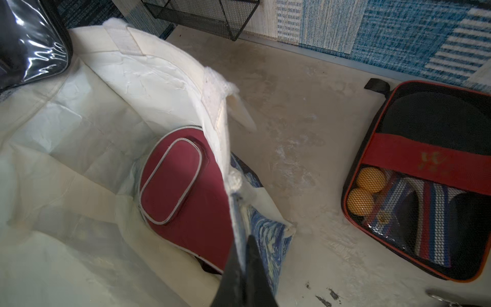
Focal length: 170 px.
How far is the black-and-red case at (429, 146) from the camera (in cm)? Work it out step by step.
Real size ~ 28.4 cm
Endpoints: (409, 261), (440, 84)
Size in pixels = sqrt((440 - 409)**2 + (261 - 84)**2) = 180 px
Distance = focal length * real size / size in pixels = 170 * 28.4 / 180 = 26.8 cm
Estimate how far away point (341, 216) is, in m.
0.300
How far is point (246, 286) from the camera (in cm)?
6.9
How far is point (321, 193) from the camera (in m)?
0.321
